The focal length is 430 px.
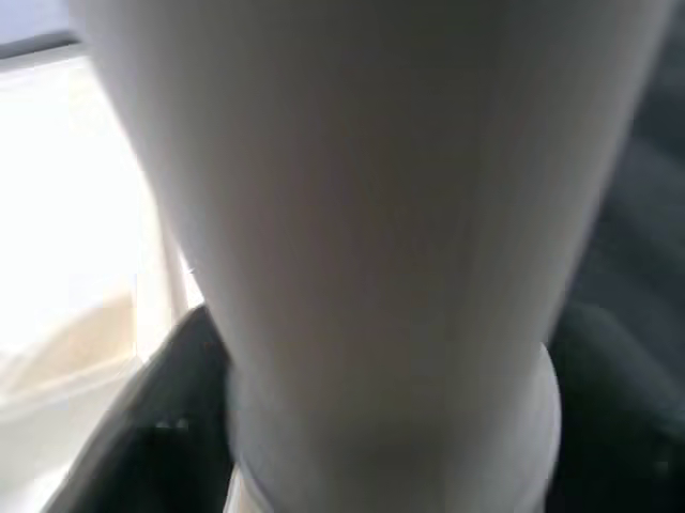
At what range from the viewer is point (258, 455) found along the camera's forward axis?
0.064 meters

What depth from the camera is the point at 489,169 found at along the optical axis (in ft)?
0.134

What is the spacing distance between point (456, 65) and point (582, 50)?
0.085 ft

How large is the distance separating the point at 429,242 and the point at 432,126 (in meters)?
0.011

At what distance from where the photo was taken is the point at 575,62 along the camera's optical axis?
0.050 metres

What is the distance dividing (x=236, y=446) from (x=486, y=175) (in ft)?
0.170

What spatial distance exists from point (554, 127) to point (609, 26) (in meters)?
0.020

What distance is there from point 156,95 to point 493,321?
48 millimetres

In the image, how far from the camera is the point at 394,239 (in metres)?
0.041

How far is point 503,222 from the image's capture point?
0.045 metres

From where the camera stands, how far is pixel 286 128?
0.128ft

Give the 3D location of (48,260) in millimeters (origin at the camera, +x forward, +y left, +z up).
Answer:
(203, 138, -4)

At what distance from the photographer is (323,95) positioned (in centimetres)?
3.6

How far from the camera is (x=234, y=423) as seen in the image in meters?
0.063

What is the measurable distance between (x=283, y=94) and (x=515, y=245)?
29 mm

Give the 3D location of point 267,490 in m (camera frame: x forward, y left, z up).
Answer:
(0.066, 0.011, -0.036)

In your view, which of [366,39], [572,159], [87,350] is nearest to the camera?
[366,39]

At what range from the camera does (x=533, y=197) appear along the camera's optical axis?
1.99 inches

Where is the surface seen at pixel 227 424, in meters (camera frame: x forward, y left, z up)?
(0.062, 0.016, -0.025)

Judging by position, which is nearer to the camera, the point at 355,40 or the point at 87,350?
the point at 355,40

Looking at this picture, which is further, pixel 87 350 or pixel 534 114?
pixel 87 350

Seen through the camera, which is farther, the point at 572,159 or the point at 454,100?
the point at 572,159

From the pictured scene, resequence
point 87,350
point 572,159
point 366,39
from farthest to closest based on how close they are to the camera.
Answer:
point 87,350 > point 572,159 > point 366,39
